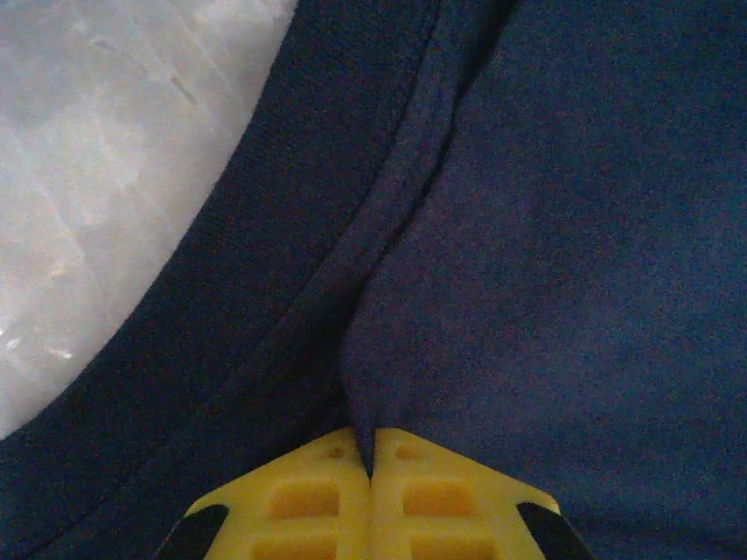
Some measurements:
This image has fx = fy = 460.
Is the navy T-shirt at x=560, y=292 still farther away than 0.008 m along the line the tool tip is pointing? Answer yes or no.
yes
Relative to the hand, does the navy T-shirt at x=560, y=292 fall on the left or right?
right
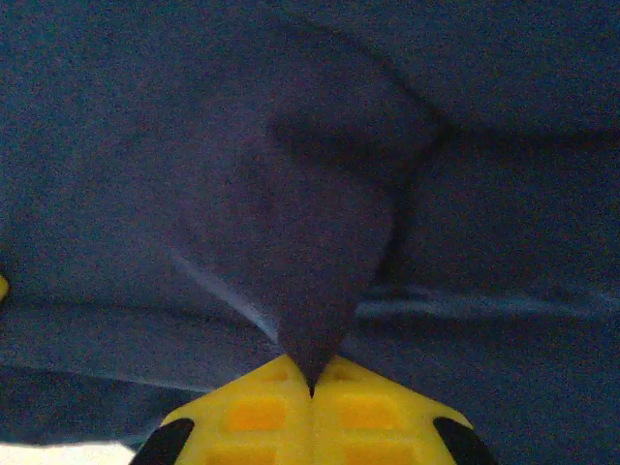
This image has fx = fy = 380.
Is the dark blue cloth at x=145, y=145 still farther away than 0.029 m along the line the tool tip is pointing? Answer yes or no.
yes
Relative to the hand, does the dark blue cloth at x=145, y=145 fall on the left or right?
left
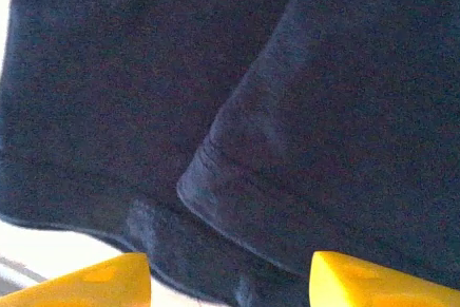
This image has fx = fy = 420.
Is the layered hem at x=237, y=212 still farther away than 0.03 m along the line the tool tip is pointing? Answer yes or no.
yes
